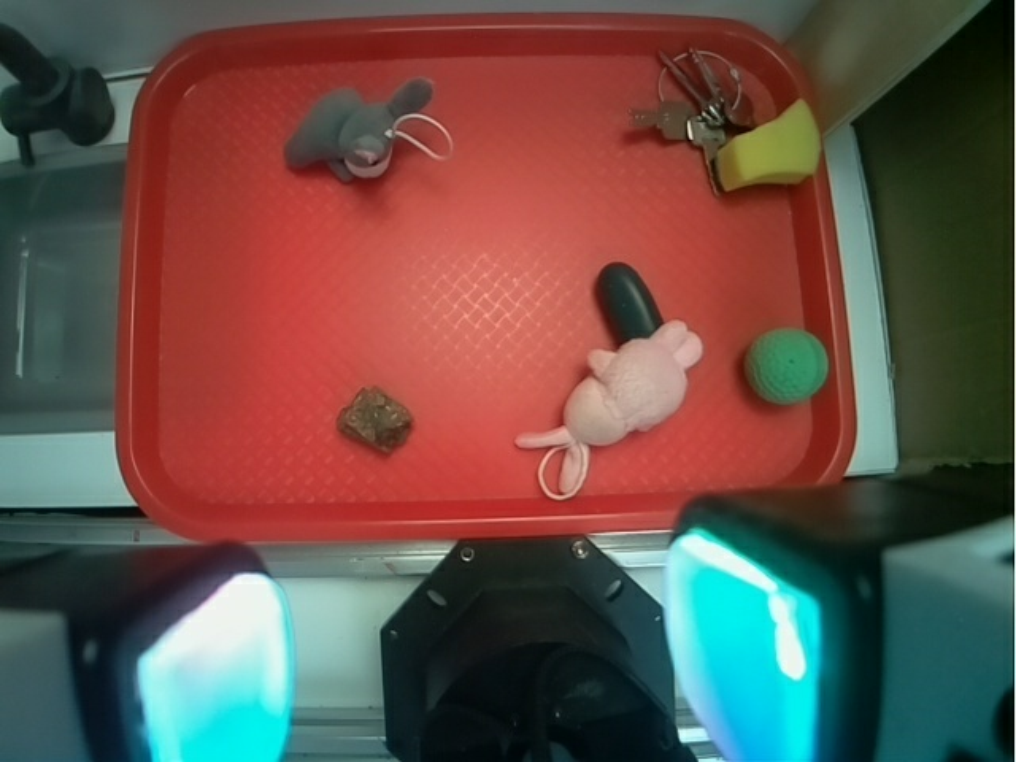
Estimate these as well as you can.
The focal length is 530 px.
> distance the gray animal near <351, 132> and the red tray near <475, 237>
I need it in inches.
3.5 in.
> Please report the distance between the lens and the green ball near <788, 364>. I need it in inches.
10.9 in.
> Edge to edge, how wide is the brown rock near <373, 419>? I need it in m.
0.036 m.
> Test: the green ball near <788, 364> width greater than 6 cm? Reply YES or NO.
NO.
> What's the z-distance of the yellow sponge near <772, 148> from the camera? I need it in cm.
27.1 cm.
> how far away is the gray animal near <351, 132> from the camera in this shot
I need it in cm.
28.5 cm.
